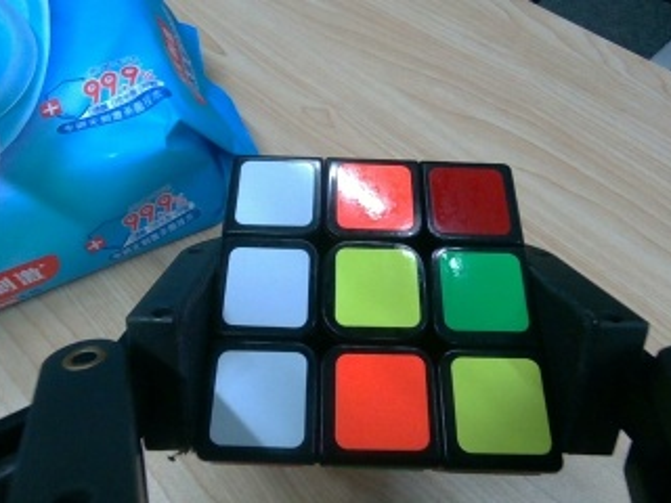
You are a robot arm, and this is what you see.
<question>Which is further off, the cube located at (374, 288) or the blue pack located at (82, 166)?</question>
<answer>the blue pack</answer>
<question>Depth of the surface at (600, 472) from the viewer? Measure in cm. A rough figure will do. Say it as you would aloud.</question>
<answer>sixteen centimetres</answer>
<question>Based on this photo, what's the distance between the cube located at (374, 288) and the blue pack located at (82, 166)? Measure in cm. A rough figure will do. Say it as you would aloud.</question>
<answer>twelve centimetres</answer>
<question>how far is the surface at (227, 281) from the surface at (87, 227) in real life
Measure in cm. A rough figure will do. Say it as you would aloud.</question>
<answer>eleven centimetres</answer>
